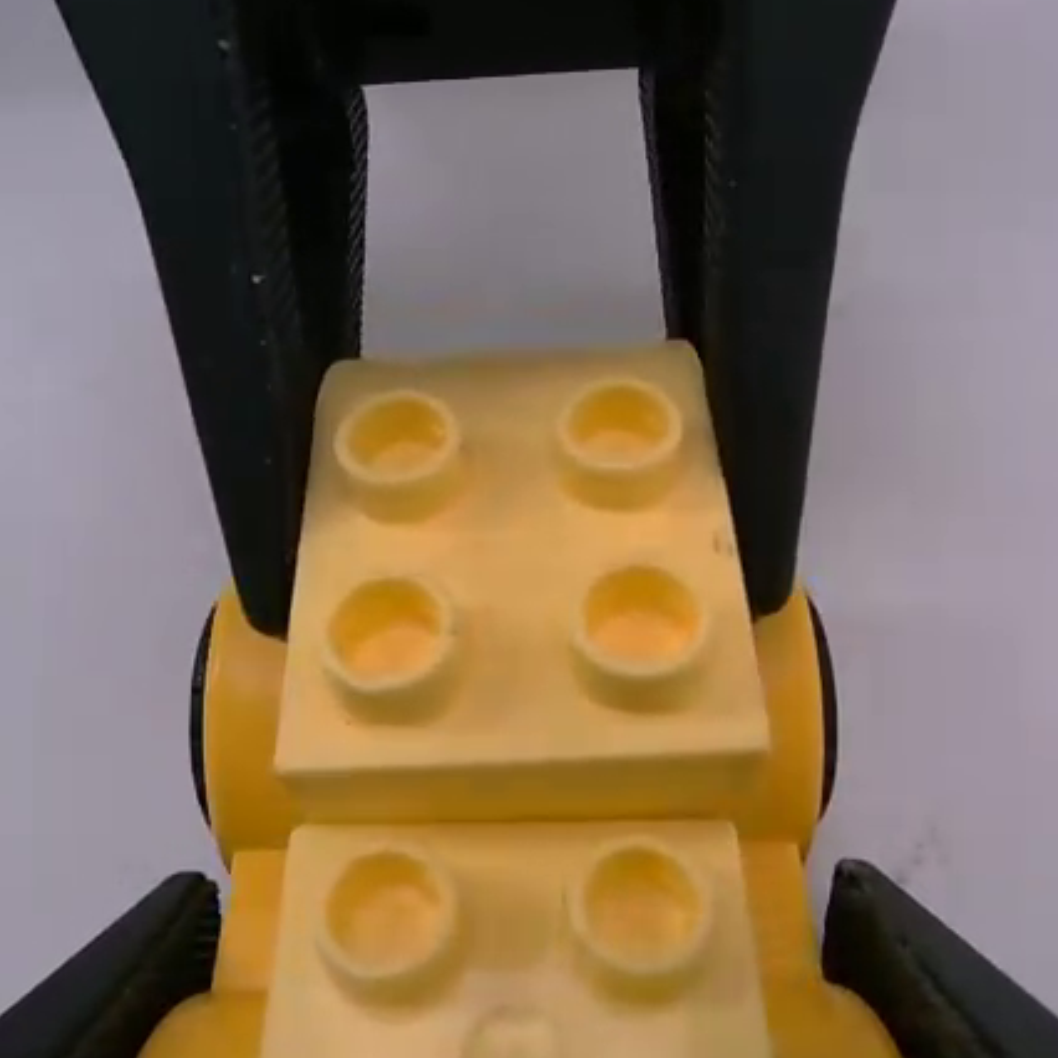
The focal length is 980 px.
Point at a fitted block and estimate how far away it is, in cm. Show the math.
Position in the image: (505, 989)
Endpoints: (271, 987), (758, 987)
Size in pixels = 758 - 271 = 487 px
True size ≈ 3.0 cm
Depth = focal length · true size / size in pixels = 980 · 3.0 / 487 = 6.0 cm
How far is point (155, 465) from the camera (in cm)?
14.7
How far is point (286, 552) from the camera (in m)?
0.077
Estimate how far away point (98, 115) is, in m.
0.214
